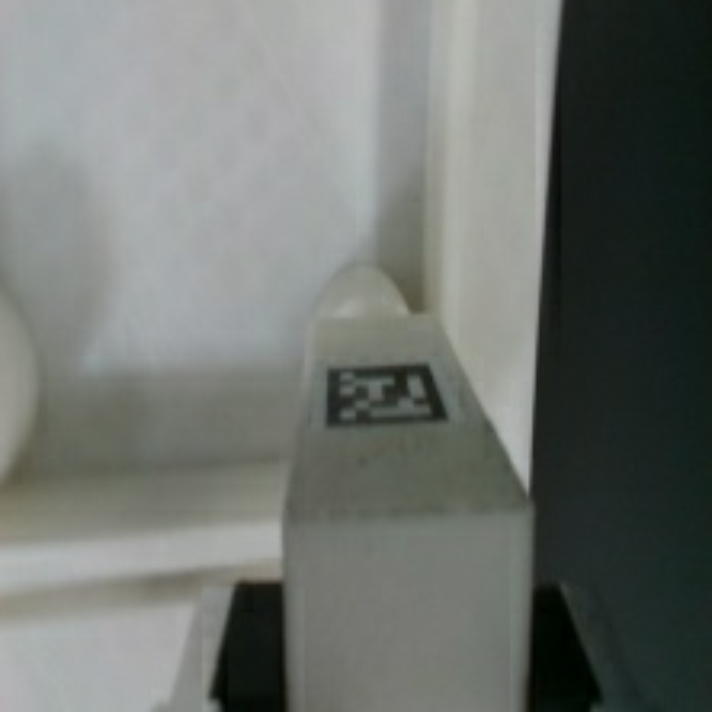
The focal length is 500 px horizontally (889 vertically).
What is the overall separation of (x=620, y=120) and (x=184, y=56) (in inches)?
5.28

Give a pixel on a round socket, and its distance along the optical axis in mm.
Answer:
(357,293), 147 mm

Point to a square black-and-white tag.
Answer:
(389, 392)

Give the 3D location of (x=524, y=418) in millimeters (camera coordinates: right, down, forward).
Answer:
(49, 10, 146)

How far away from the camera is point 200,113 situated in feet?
0.49

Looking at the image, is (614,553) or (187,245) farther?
(614,553)

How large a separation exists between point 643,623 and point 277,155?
0.535ft

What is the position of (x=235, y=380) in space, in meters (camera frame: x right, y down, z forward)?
(-0.038, 0.004, 0.163)

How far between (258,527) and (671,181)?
14.5 centimetres

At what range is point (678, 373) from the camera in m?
0.17

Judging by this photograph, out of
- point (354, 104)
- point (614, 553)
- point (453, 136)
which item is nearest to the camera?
point (453, 136)

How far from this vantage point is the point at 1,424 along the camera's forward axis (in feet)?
0.46

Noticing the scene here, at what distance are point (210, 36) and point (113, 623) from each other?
9.8 centimetres

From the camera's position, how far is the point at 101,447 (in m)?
0.16

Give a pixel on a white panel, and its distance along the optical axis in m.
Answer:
(158, 190), 0.152 m

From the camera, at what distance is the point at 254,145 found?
0.15 meters

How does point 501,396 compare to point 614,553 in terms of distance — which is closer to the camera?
point 501,396

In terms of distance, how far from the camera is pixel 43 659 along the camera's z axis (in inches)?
5.74

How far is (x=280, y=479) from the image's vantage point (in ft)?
0.52

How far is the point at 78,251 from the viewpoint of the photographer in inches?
6.02
